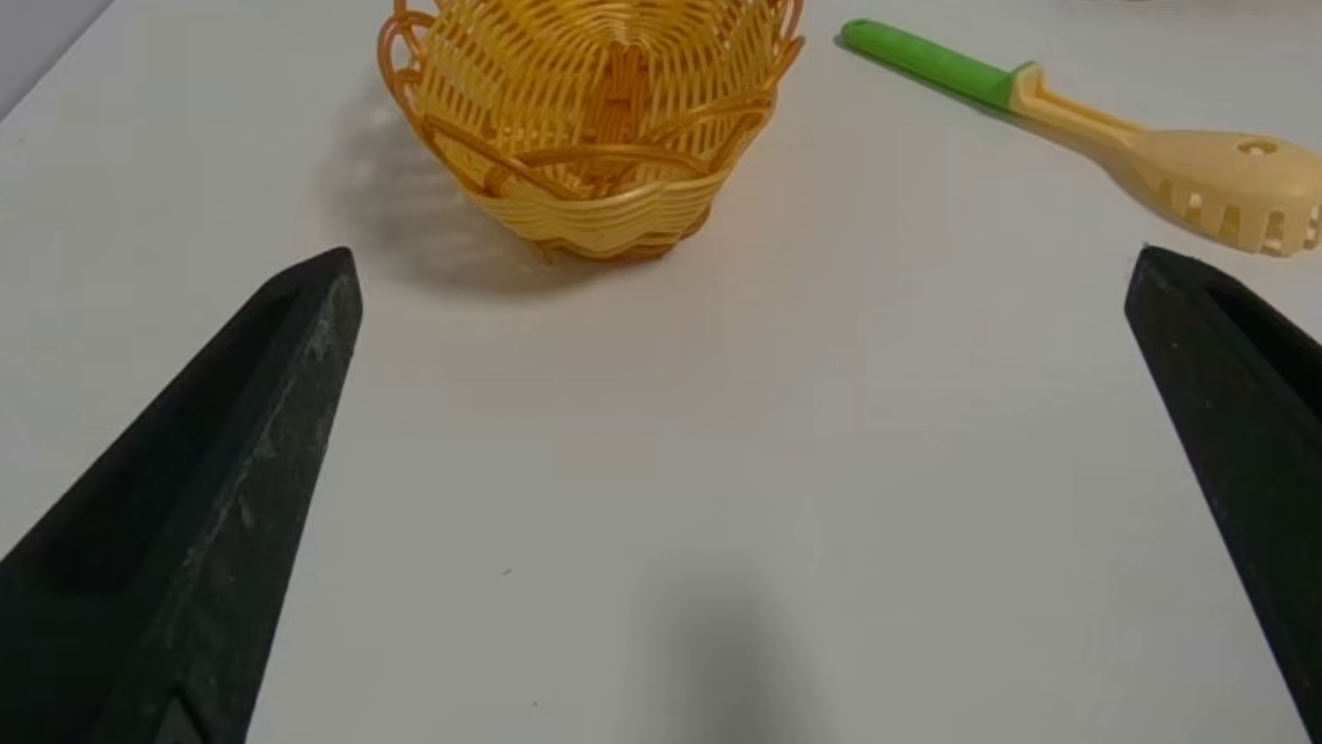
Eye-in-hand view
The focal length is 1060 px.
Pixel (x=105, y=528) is 0.116 metres above the work surface.
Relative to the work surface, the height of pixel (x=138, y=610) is 0.118 metres.
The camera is 0.180 metres above the work surface.
